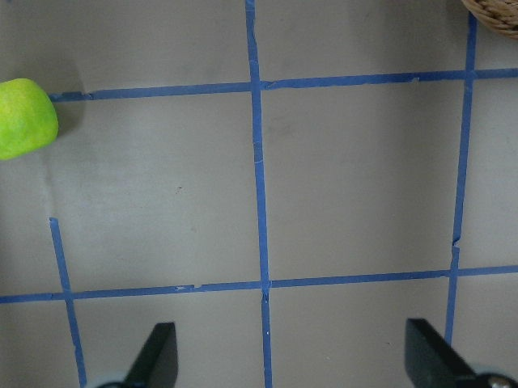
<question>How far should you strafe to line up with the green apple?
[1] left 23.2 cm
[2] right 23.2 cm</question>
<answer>[1] left 23.2 cm</answer>
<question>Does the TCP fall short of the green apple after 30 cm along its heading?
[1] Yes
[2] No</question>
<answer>[2] No</answer>
